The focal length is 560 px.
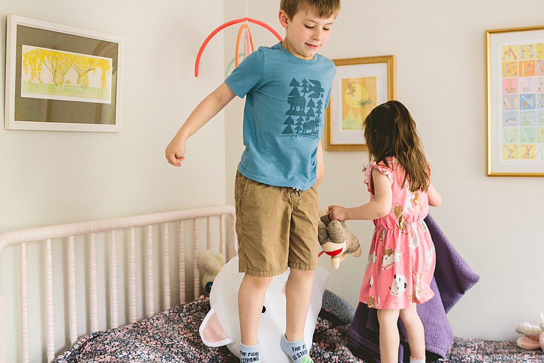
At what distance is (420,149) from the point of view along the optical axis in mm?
1944

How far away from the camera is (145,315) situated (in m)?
2.33

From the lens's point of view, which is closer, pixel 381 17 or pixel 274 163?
pixel 274 163

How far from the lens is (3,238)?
1731 millimetres

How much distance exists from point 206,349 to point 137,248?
0.55 m

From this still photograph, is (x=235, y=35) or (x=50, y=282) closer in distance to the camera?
(x=50, y=282)

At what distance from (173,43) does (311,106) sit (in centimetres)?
110

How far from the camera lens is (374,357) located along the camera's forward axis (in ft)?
6.78

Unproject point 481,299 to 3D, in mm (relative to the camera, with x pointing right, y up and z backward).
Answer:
(878, -494, -2322)

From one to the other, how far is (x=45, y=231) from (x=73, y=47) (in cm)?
67

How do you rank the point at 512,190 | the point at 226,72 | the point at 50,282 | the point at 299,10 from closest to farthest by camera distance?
the point at 299,10 < the point at 50,282 < the point at 512,190 < the point at 226,72

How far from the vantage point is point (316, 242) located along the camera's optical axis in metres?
1.81

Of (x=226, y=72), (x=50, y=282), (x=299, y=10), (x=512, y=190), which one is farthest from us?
(x=226, y=72)

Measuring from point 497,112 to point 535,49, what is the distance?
0.28 m

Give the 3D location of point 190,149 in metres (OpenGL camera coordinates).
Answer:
(-0.39, 0.15, -2.65)

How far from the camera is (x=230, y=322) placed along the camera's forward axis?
1977mm

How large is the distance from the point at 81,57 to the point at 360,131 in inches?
48.0

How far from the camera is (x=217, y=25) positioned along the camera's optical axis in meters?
2.82

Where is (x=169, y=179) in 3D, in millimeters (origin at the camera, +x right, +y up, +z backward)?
(-456, 9, -2524)

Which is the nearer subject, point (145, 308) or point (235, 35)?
point (145, 308)

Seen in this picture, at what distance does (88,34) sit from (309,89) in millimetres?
932

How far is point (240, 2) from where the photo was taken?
2801 millimetres

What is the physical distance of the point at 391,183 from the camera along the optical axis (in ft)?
6.12
